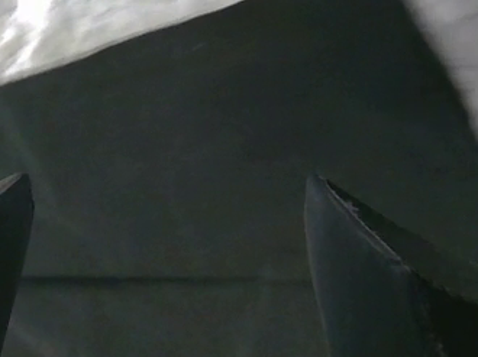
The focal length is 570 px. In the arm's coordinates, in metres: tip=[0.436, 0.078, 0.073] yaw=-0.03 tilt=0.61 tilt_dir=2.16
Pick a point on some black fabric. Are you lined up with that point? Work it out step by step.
Black fabric: pixel (168, 146)
Where the gripper would land if lowered vertically: (236, 111)
Gap right in the picture ≈ -0.026 m
Gap up in the picture ≈ -0.018 m
Picture right, in the arm's axes = (cos(yaw), sin(yaw)) = (cos(-0.03), sin(-0.03)) = (1.000, -0.030)
Picture up, in the arm's axes = (-sin(yaw), cos(yaw)) = (0.030, 1.000)
Move = gap right × picture right + gap up × picture up = -0.026 × (1.000, -0.030) + (-0.018) × (0.030, 1.000) = (-0.027, -0.017) m
Target = tip + move = (0.436, 0.078) + (-0.027, -0.017) = (0.409, 0.061) m
Length of the move = √((-0.027)² + (-0.017)²) = 0.032 m
Lined up (within 0.02 m)? 0.032 ≥ 0.02, so no
